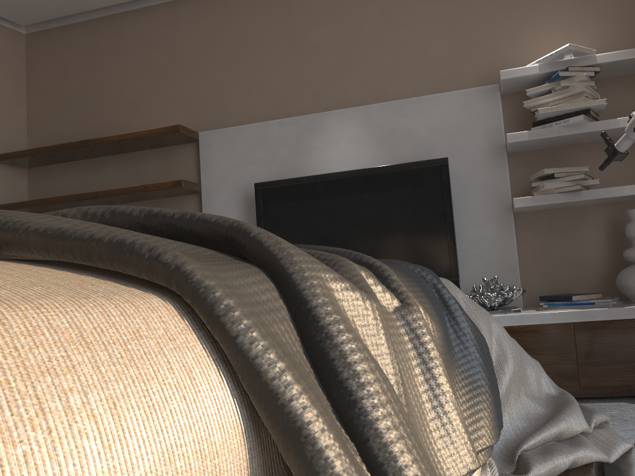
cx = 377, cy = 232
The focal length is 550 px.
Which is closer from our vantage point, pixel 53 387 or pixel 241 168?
pixel 53 387

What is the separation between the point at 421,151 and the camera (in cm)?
300

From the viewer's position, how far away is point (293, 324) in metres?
0.42

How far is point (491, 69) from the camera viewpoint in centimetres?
299

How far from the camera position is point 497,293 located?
258 centimetres

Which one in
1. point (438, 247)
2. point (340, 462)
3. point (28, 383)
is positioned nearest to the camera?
point (28, 383)

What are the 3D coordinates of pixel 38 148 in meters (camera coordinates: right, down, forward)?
(-2.11, -0.53, 3.40)

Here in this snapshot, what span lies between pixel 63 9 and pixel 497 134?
2890 millimetres

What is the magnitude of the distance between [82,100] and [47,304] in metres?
3.90

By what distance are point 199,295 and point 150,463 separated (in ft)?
0.38

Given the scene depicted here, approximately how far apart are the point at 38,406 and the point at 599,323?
7.84ft

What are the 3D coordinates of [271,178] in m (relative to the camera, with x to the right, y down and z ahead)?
(-0.62, -0.32, 3.21)

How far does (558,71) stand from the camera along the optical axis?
270cm

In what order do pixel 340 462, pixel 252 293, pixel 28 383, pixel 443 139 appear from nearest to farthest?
pixel 28 383
pixel 340 462
pixel 252 293
pixel 443 139

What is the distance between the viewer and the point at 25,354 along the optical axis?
25 centimetres

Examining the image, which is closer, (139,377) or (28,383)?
(28,383)

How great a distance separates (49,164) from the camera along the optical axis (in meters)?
3.64

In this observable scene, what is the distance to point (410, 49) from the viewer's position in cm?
311

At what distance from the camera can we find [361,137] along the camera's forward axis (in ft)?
10.2

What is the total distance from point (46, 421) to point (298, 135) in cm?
304

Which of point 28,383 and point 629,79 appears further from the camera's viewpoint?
point 629,79

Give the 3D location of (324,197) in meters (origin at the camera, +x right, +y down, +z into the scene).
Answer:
(-0.29, -0.19, 2.97)

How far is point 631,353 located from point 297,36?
250 centimetres
